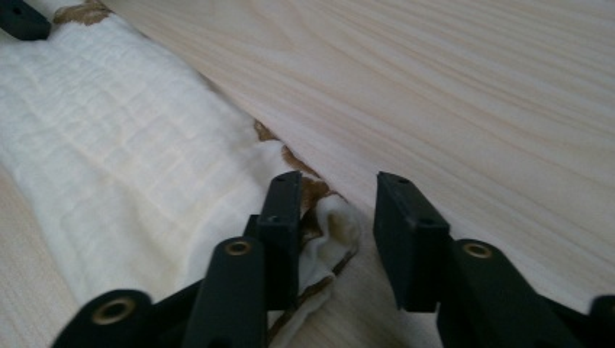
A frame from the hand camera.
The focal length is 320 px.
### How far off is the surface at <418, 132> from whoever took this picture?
~129 mm

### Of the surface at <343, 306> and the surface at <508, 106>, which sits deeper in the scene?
the surface at <508, 106>

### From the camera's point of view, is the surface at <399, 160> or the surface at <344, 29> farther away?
the surface at <344, 29>

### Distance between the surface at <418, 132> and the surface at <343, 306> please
~74 mm

